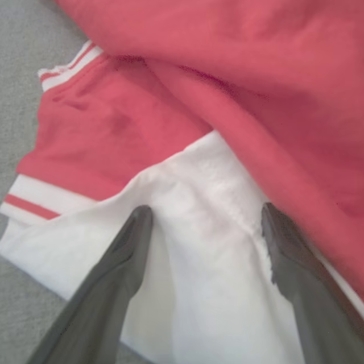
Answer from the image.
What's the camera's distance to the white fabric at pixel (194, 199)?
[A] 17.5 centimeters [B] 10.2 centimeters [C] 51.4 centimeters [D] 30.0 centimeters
[B] 10.2 centimeters
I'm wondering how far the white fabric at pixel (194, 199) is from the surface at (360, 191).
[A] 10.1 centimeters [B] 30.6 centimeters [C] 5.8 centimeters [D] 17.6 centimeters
[C] 5.8 centimeters
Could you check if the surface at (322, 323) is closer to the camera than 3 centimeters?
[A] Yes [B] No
[B] No
